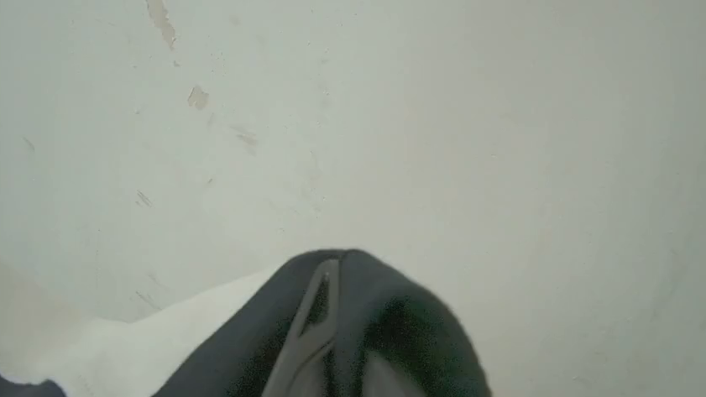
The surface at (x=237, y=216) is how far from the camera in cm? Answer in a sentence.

That's 32.0 centimeters.

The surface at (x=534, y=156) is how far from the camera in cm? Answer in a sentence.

That's 26.2 centimeters.

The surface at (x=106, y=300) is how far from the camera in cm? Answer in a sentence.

That's 35.5 centimeters.

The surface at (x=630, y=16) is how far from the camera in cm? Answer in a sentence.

That's 24.0 centimeters.

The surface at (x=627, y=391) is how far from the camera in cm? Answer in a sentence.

That's 26.2 centimeters.

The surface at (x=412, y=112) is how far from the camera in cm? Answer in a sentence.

That's 29.7 centimeters.

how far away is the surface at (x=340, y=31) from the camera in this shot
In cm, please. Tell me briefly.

31.1 centimeters, roughly.

